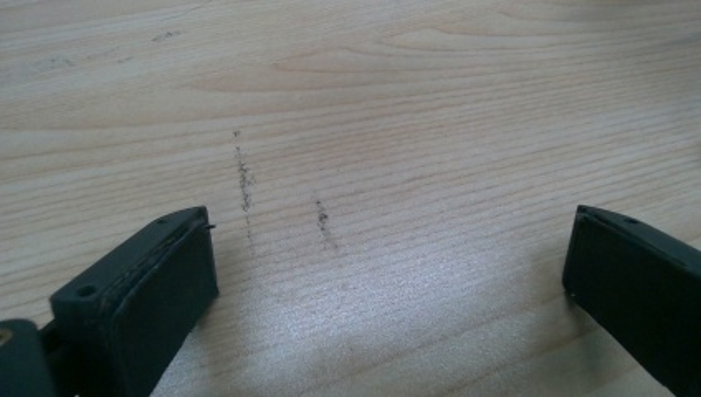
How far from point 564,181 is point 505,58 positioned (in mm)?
53

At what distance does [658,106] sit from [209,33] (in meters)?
0.164

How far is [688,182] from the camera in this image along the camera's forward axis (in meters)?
0.108

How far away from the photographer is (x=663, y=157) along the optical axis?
112 millimetres

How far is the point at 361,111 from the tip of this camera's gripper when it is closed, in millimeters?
38

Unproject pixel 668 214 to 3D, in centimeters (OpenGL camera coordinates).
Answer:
(9.2, -0.4, -10.3)

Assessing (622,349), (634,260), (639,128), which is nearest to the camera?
(634,260)

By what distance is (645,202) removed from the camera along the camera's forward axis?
105 millimetres

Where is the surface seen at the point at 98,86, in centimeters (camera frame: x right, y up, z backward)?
(-9.0, 4.0, -12.7)

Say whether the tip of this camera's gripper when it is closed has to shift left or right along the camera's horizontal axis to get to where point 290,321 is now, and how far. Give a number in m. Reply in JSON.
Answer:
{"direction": "left", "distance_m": 0.025}

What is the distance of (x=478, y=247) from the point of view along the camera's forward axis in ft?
0.328

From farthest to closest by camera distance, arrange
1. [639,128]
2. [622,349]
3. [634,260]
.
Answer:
[639,128], [622,349], [634,260]

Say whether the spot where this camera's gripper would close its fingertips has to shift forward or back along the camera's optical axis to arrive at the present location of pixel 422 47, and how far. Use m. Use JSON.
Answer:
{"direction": "forward", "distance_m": 0.021}

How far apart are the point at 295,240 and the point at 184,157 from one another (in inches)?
1.83

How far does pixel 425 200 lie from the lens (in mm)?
107

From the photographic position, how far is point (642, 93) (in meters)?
0.124

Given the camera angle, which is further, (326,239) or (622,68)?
(622,68)

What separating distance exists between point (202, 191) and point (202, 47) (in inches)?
2.48

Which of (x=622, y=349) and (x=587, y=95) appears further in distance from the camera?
(x=587, y=95)

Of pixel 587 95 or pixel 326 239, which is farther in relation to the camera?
pixel 587 95

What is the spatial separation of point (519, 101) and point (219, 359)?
0.121 metres

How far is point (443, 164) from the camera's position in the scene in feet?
0.368

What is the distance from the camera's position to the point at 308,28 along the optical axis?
140 mm

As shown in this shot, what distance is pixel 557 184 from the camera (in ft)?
0.355

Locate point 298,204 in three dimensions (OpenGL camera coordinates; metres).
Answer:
(-0.015, -0.002, -0.106)

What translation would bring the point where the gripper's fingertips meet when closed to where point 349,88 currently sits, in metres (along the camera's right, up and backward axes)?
(-0.010, 0.046, -0.013)

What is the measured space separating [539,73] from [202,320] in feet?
0.446
